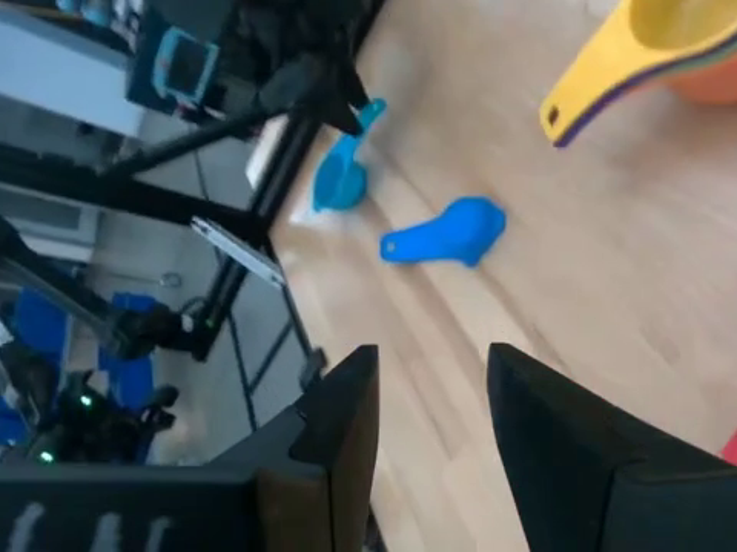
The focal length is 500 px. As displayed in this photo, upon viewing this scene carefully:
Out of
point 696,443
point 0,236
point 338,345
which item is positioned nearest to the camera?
point 696,443

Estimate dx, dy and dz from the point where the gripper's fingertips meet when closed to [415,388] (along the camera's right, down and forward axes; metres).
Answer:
(0.027, 0.079, 0.321)

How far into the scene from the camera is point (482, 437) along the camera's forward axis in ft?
1.186

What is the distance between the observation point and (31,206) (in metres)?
4.519

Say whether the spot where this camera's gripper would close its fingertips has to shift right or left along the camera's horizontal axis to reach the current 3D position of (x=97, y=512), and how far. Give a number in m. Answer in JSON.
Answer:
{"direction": "left", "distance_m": 0.034}

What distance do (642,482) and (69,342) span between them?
388.0 centimetres

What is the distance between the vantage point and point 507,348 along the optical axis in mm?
101

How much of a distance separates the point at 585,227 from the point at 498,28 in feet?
0.698

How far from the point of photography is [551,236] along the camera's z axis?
34.5cm

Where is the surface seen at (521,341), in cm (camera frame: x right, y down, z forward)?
(10.9, 4.6, 35.0)

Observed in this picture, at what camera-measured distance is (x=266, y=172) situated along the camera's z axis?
0.743m

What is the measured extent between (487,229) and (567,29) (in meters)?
0.160

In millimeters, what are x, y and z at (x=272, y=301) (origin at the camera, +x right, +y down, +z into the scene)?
(-135, 36, 704)

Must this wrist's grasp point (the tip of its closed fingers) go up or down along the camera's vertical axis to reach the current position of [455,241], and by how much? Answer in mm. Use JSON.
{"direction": "up", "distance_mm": 47}

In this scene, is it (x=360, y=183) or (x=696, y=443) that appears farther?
(x=360, y=183)

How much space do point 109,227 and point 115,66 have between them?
148.0cm

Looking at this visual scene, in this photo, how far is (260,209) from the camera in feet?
2.470

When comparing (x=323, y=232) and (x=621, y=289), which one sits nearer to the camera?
(x=621, y=289)

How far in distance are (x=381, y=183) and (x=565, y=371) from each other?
0.290 meters

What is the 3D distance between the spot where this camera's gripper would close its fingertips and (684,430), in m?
0.221

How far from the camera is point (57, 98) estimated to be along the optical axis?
14.972 ft

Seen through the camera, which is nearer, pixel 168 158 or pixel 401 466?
pixel 401 466

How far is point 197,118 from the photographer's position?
2.645 metres

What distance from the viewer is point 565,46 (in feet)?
1.195

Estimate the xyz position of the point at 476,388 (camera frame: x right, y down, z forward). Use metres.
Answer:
(0.083, 0.086, 0.375)

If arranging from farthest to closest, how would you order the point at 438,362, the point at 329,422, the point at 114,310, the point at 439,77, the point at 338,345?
the point at 114,310, the point at 338,345, the point at 439,77, the point at 438,362, the point at 329,422

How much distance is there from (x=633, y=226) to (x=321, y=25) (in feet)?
1.101
